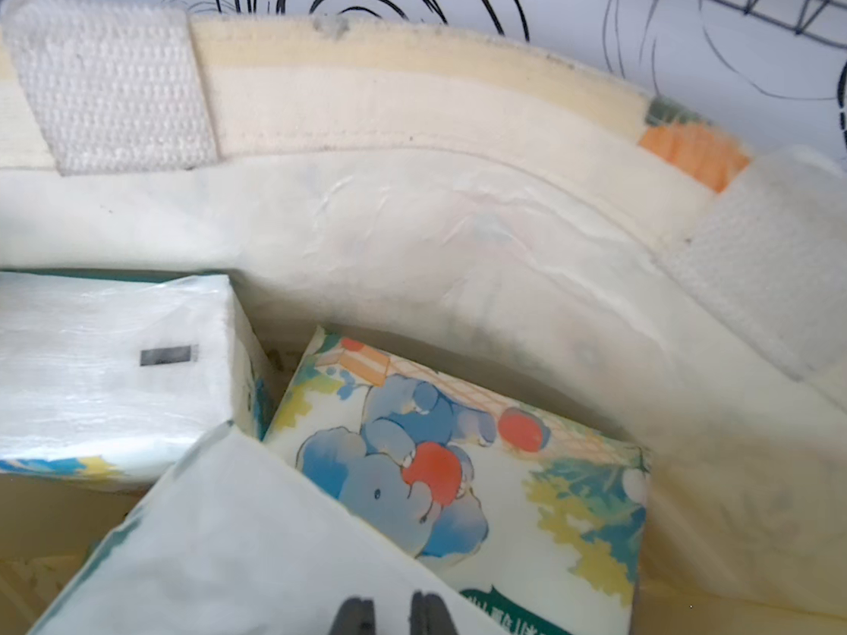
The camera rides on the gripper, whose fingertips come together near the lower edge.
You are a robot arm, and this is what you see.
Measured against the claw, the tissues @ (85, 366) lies left.
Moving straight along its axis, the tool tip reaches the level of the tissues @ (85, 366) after 70 mm.
